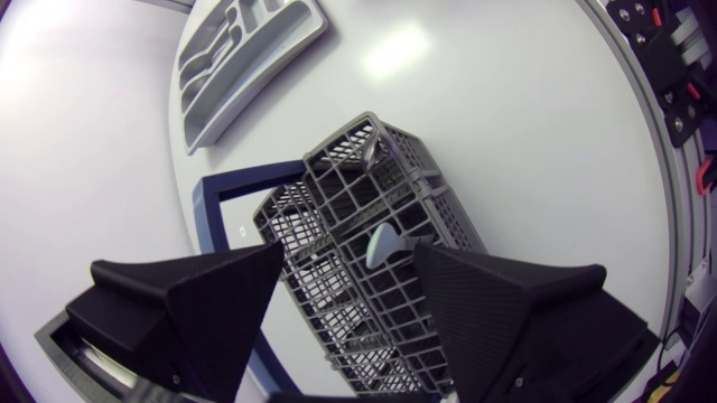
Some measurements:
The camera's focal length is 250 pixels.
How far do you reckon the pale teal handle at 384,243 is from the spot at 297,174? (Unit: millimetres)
87
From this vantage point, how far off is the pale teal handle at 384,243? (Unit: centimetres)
12.6
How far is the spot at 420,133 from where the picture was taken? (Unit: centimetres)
25.9
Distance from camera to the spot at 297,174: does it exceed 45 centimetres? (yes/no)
No
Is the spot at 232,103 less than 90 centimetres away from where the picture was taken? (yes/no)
Yes
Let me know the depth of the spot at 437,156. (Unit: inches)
9.9
